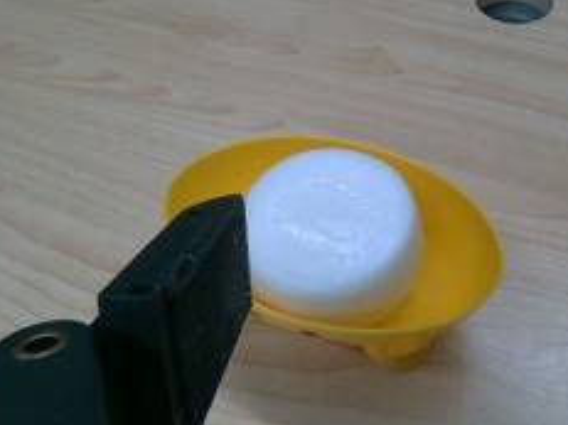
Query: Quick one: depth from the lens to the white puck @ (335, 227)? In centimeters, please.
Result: 17.9 cm
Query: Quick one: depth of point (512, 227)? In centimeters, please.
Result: 23.6 cm
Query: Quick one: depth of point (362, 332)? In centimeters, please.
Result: 16.4 cm
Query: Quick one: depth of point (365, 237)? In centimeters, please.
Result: 17.5 cm
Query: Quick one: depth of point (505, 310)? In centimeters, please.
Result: 21.3 cm
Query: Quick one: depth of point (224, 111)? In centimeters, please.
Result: 31.8 cm
